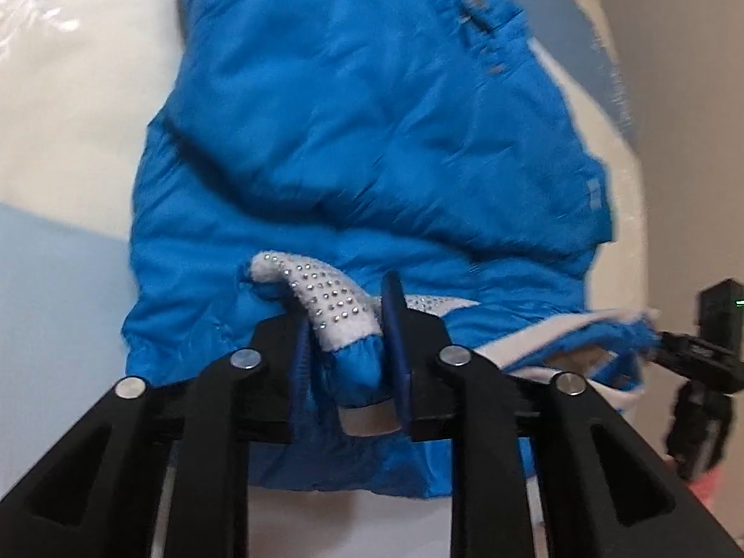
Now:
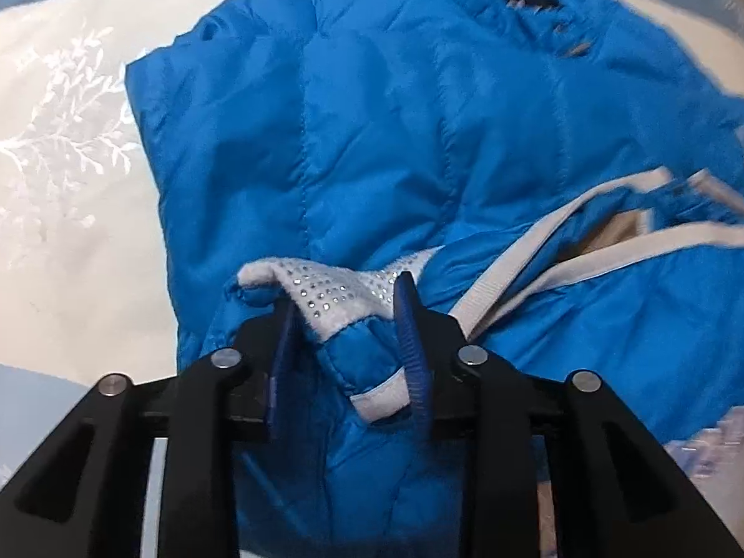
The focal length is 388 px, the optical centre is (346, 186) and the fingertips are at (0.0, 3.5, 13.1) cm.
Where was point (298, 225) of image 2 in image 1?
[306, 85]
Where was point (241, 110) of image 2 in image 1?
out of view
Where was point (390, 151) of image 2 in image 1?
[371, 74]
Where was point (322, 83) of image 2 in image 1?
[351, 1]
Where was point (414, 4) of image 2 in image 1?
out of view
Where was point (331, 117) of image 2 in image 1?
[351, 25]
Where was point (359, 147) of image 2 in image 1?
[357, 58]
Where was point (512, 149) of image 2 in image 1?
[438, 109]
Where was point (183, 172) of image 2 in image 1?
[243, 4]
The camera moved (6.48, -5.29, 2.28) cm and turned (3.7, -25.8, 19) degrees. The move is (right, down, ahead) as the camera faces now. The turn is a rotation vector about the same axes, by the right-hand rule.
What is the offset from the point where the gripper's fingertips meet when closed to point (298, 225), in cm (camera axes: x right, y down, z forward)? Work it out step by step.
Same point in image 1: (306, 85)
Lens distortion: small
With the camera's turn undone = (306, 85) rotated by (-3.7, 25.8, -19) degrees = (454, 97)
Disparity in x = 454 - 298 = 156 px
Pixels from centre = 454 - 346 = 108 px
Depth = (focal length × move right - pixels from centre × move ahead) / disparity = (388 × 6.48 - 108 × 2.28) / 156 = (2514.24 - 246.24) / 156 = 2268 / 156 = 14.5 cm
Right of the camera = (x - centre x) × depth / focal length = (298 - 346) × 14.5 / 388 = -1.8 cm
Down from the camera = (y - centre y) × depth / focal length = (225 - 186) × 14.5 / 388 = 1.5 cm
From the fingertips = (right, down, depth) - fingertips = (-1.8, 1.5, 14.5) - (0.0, 3.5, 13.1) = (-1.8, -2.0, 1.4) cm
Would closing now pinch that exact spot? no
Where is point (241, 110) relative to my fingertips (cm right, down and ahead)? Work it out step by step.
Same point in image 1: out of view, so can't triangulate
Depth by eye ≈ 14.8 cm
Right of the camera ≈ -4.2 cm
Down from the camera ≈ -3.0 cm
From the fingertips = (right, down, depth) - fingertips = (-4.2, -3.0, 14.8) - (0.0, 3.5, 13.1) = (-4.2, -6.5, 1.7) cm
Would closing now pinch that exact spot? no
